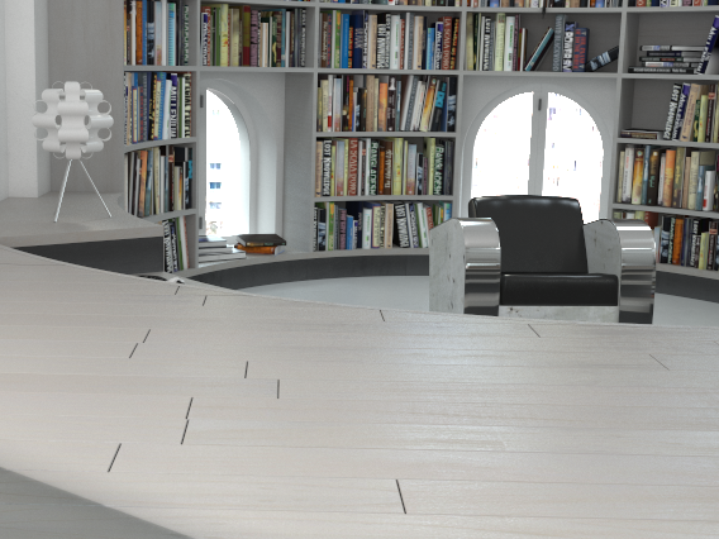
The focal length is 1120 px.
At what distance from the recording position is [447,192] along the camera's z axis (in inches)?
279

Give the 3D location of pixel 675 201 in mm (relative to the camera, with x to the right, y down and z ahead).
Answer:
(1830, -395, 6717)

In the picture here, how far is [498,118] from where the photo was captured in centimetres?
3159

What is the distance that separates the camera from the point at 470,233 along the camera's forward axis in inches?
187

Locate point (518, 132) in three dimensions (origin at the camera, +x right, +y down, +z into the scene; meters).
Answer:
(4.40, -3.83, 31.75)

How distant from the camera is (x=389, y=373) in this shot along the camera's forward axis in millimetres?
2246

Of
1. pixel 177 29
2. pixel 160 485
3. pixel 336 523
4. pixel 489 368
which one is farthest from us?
pixel 177 29

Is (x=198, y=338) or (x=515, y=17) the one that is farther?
(x=515, y=17)

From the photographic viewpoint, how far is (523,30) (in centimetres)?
693

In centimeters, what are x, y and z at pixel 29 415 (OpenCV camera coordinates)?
(-57, 25, 189)

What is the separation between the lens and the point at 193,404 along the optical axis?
199 cm

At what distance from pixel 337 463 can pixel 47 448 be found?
46 cm

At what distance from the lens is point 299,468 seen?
170 cm

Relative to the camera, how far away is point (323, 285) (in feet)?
22.1

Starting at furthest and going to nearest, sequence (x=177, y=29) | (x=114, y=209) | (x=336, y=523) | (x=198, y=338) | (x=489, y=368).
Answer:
(x=177, y=29) > (x=114, y=209) > (x=198, y=338) > (x=489, y=368) > (x=336, y=523)

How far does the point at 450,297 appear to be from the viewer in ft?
16.4

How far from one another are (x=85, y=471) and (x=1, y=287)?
56.2 inches

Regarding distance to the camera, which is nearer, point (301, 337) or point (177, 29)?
point (301, 337)

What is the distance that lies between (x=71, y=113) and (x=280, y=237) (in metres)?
2.82

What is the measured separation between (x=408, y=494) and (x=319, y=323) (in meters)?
1.07

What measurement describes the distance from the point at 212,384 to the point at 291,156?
4.90 m

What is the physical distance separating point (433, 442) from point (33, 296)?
140 centimetres

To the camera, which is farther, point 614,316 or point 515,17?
point 515,17
